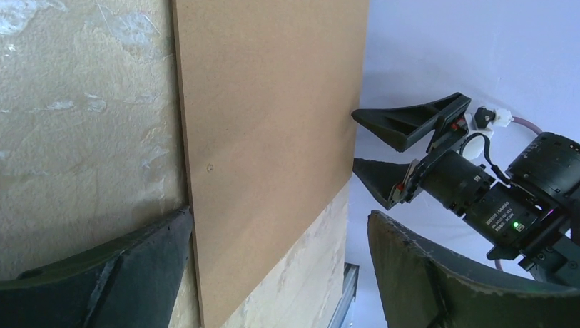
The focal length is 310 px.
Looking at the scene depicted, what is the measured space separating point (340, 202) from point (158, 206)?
0.303 meters

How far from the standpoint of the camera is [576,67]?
32.5 centimetres

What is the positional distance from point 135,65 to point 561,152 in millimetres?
366

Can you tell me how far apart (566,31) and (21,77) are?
0.451 m

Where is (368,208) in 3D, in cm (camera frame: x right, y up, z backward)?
(13.6, -7.7, -52.5)

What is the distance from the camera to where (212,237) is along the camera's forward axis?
171mm

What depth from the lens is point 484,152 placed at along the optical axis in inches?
15.24

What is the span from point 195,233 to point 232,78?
0.270ft

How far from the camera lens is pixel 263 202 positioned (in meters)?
0.218

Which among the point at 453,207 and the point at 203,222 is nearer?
the point at 203,222

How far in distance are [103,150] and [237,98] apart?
0.077 meters

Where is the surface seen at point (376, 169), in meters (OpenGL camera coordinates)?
(0.118, -0.007, -0.417)

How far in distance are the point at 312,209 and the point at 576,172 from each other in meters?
0.254

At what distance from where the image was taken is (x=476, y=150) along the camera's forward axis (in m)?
0.382

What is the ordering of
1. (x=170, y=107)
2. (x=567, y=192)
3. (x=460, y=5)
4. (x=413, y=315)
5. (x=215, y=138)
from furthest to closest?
(x=460, y=5) → (x=567, y=192) → (x=215, y=138) → (x=170, y=107) → (x=413, y=315)

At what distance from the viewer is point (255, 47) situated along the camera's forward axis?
6.89 inches

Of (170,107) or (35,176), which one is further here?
(170,107)

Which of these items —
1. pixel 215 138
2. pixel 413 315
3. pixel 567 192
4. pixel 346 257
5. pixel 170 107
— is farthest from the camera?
pixel 346 257

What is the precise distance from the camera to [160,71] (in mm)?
125

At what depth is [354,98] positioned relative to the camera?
377 mm

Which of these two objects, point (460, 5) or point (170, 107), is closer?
point (170, 107)

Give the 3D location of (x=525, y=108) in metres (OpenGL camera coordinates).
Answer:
(0.286, 0.068, -0.361)

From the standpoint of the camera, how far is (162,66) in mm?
125
